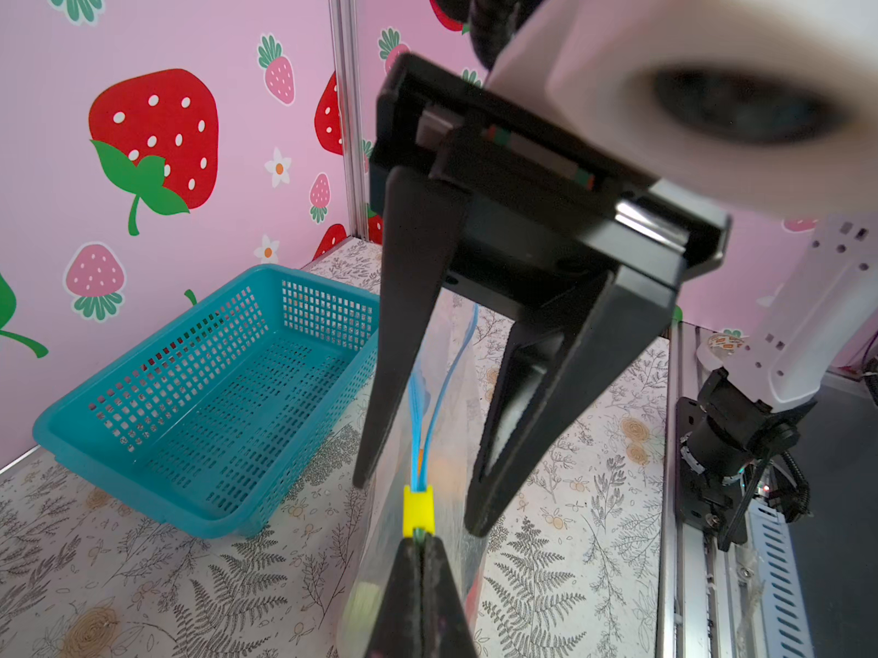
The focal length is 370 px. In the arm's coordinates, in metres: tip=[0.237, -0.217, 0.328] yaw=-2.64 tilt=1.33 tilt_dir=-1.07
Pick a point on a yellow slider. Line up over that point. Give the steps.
Yellow slider: at (418, 509)
Spot straight below the gripper: below the picture
Error right in the picture ≈ 0.000 m
Error up in the picture ≈ 0.008 m
Picture right, in the arm's axes = (cos(yaw), sin(yaw)) = (cos(-2.64), sin(-2.64)) = (-0.877, -0.481)
Picture up, in the arm's axes = (-sin(yaw), cos(yaw)) = (0.481, -0.877)
Move = error right × picture right + error up × picture up = 0.000 × (-0.877, -0.481) + 0.008 × (0.481, -0.877) = (0.004, -0.007) m
New position = tip + move = (0.237, -0.217) + (0.004, -0.007) = (0.241, -0.224) m
Length of the move = √(0.004² + (-0.007)²) = 0.008 m
Lined up to begin with (within 0.02 m)? 0.008 < 0.02, so yes
